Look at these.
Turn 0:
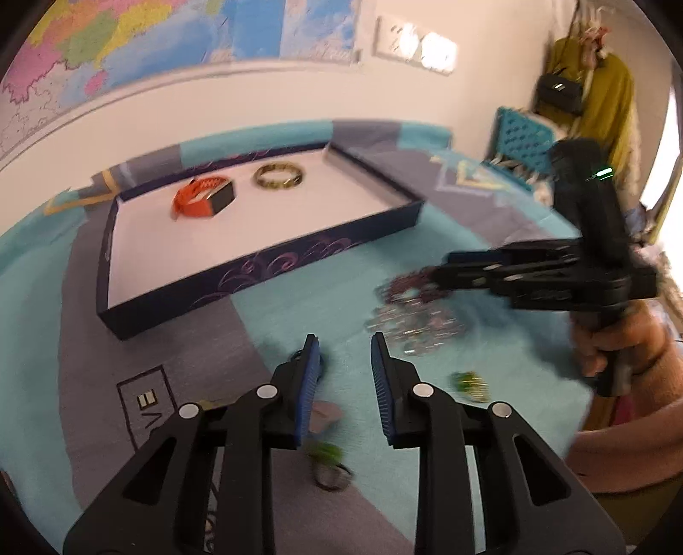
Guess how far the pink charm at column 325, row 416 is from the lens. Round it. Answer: Approx. 5 in
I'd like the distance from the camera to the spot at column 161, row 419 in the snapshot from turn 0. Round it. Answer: Approx. 4 in
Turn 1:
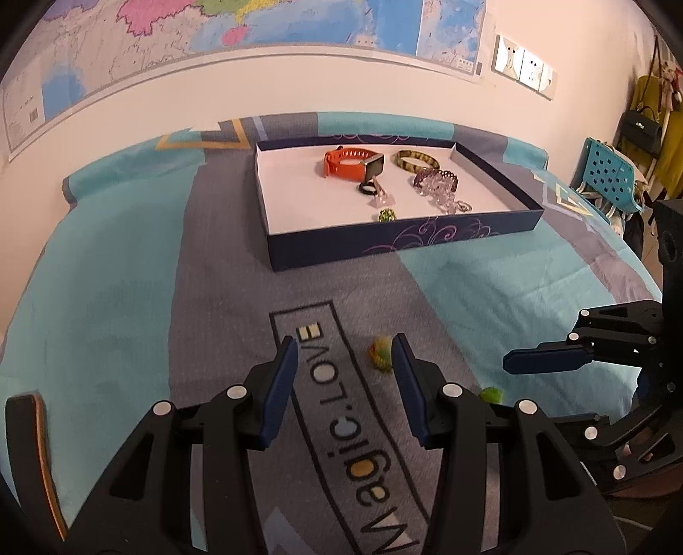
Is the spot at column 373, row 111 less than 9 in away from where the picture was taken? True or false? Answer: False
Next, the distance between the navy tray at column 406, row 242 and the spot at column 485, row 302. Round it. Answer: Approx. 3 in
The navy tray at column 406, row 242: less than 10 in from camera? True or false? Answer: True
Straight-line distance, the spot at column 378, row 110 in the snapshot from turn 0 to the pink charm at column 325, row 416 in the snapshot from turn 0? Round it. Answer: Approx. 19 in
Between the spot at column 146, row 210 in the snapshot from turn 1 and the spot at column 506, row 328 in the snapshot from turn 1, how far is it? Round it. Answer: Approx. 13 in
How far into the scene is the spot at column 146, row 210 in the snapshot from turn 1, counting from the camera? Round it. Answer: Approx. 8 in
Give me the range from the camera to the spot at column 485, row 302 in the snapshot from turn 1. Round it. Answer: Approx. 6 in
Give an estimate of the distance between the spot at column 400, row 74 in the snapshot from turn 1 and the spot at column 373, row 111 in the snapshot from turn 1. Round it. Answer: Approx. 3 in
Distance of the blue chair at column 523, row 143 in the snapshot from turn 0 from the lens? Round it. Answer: Approx. 23 in
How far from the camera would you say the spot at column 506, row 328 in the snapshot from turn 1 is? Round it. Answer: Approx. 6 in
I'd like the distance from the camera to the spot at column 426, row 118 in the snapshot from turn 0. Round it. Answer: Approx. 19 in
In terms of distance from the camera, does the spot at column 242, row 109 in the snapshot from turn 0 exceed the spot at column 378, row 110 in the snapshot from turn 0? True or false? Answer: False
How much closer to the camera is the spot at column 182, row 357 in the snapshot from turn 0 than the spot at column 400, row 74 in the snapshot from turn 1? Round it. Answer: 7 in
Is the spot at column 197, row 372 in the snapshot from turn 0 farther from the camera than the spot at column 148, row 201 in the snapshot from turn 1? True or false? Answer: False
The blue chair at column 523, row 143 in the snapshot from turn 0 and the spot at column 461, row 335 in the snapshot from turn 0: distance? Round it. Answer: Approx. 31 in
